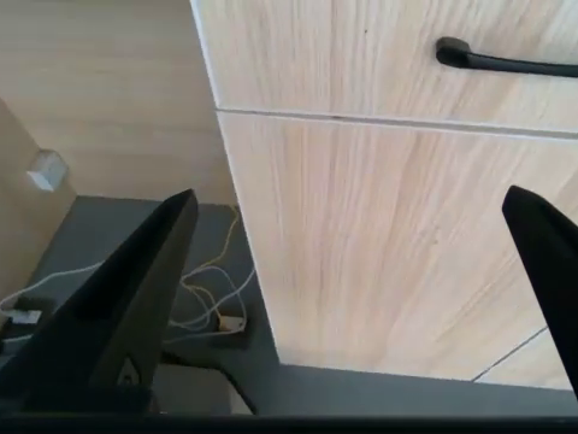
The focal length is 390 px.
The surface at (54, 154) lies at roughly 112 cm from the camera.
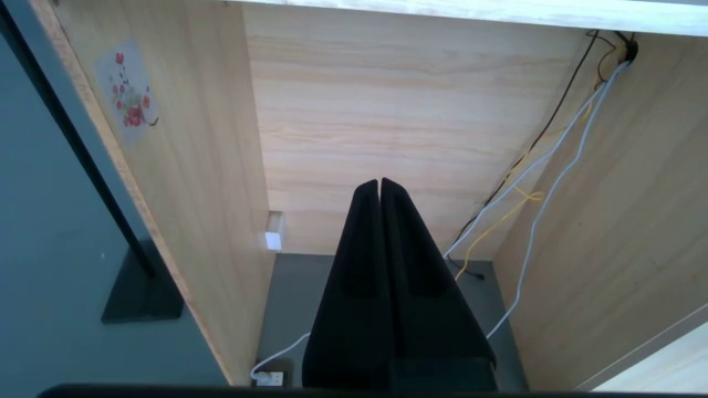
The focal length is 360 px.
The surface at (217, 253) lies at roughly 62 cm from the camera.
